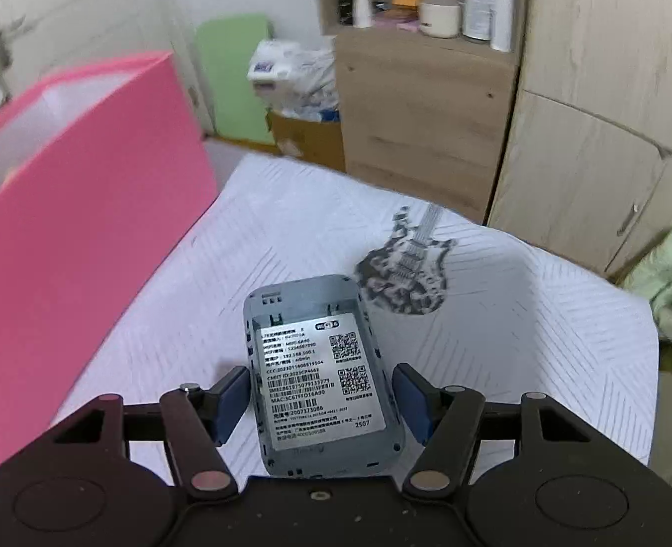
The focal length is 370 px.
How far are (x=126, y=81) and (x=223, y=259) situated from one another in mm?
115

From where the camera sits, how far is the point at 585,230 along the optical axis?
0.80 metres

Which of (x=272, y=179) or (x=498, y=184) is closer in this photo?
(x=272, y=179)

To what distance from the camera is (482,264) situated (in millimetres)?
198

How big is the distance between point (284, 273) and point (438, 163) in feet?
2.71

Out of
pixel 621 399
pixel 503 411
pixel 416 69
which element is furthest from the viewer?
pixel 416 69

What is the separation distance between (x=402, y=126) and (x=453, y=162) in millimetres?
160

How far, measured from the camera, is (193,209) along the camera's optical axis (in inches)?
8.82

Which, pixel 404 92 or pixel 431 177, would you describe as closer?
pixel 404 92

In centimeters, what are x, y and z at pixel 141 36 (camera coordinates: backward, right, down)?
(-105.9, -71.8, -90.6)

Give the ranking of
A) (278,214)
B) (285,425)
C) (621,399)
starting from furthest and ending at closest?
(278,214), (621,399), (285,425)

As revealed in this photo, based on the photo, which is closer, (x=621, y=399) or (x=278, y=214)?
(x=621, y=399)

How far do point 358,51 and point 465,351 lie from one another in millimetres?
829

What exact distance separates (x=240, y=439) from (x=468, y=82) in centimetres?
81.7

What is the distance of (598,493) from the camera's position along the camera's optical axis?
1.73 inches

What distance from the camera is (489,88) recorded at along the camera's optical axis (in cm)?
69.3

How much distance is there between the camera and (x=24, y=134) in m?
0.24

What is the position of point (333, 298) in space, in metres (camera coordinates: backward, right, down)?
(-0.147, -0.001, 0.010)

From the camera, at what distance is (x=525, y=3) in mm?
534

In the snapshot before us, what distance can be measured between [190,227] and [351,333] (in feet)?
0.47

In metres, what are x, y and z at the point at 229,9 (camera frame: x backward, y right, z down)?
(-1.093, -0.382, -0.986)

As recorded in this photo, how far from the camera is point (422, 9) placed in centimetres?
67.9

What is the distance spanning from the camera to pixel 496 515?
1.76 inches
